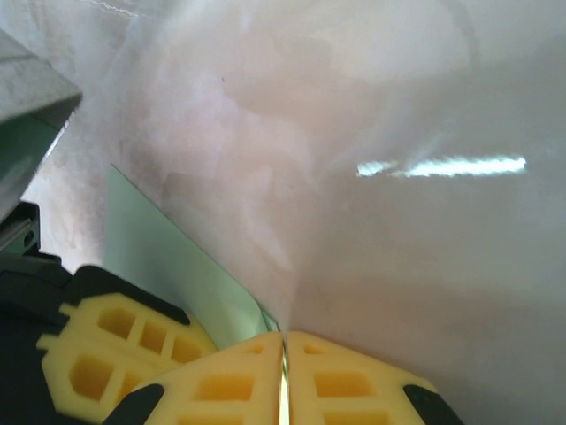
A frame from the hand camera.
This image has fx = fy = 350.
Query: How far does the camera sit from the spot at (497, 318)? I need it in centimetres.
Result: 6.0 cm
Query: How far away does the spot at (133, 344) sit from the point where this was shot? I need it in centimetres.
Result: 9.1 cm
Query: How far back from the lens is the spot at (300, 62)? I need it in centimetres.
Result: 7.4 cm
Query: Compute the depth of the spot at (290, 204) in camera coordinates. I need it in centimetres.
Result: 8.4 cm
